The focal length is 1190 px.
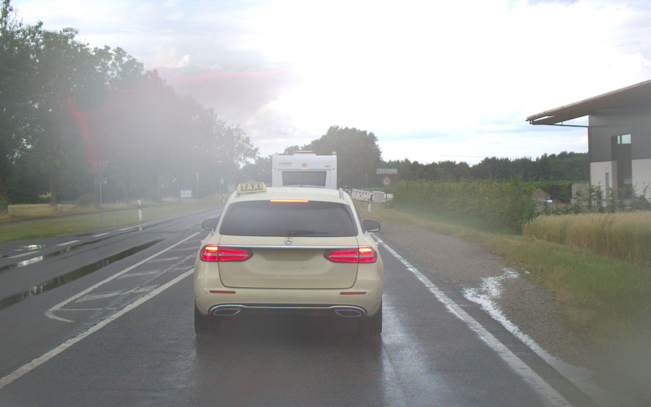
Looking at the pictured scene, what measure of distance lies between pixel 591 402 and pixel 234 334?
3.53 meters

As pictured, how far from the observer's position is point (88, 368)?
9779mm

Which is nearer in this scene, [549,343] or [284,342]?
[284,342]

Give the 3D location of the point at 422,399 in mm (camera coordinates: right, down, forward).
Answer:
(687, 1379, 8413)

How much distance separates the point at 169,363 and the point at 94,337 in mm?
1563

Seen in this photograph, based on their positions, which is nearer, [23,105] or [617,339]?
[617,339]

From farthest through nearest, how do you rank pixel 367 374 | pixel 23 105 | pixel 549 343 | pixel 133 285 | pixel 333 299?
pixel 23 105 > pixel 133 285 > pixel 549 343 > pixel 333 299 > pixel 367 374

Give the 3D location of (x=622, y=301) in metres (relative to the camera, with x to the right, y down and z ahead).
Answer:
(3.50, 1.14, 13.97)

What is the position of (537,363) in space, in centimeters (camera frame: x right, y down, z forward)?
(182, 136, 1014)

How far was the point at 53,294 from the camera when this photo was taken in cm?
1655

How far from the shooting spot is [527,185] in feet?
144

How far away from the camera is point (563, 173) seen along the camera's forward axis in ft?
134

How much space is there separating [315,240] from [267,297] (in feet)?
2.20

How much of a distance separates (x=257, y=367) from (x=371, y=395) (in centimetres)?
204

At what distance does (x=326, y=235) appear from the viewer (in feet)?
35.2

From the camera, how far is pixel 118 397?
849 centimetres

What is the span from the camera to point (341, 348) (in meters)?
10.7

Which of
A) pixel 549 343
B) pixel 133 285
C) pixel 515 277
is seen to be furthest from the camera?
pixel 515 277

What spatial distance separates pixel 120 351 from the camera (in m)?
10.7

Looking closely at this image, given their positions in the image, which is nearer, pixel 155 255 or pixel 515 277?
pixel 515 277

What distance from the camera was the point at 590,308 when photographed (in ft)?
45.2

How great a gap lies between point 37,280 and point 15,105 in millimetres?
38436

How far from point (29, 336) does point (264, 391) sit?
4.11 m
